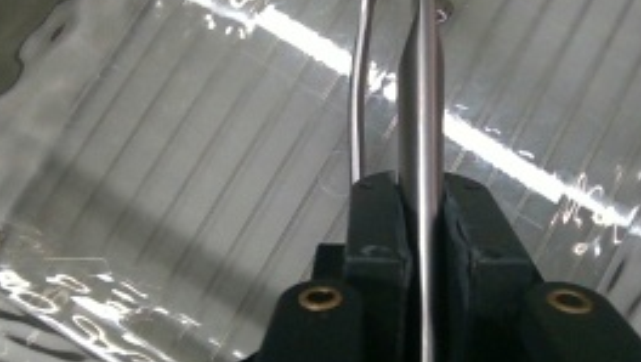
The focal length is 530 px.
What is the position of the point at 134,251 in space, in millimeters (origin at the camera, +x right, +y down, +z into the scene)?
(-51, 19, 150)

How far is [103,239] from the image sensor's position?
0.497 ft

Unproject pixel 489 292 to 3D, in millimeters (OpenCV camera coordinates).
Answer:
(23, 15, 72)

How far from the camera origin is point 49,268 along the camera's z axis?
152 millimetres

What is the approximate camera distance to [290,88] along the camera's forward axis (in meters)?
0.151

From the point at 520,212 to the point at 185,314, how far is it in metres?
0.095

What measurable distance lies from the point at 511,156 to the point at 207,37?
93mm

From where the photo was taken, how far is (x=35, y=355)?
148mm

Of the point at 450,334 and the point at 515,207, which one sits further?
the point at 515,207

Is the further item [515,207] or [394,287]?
[515,207]

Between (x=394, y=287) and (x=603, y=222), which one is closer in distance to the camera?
(x=394, y=287)

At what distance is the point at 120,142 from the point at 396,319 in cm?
10.8

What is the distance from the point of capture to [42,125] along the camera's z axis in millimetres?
156

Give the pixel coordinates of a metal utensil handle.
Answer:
[421,103]

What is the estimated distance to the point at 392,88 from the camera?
0.484 feet

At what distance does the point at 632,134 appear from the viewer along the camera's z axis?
0.140 meters

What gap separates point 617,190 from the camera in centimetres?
13.8

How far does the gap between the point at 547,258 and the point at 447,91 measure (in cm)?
5.3
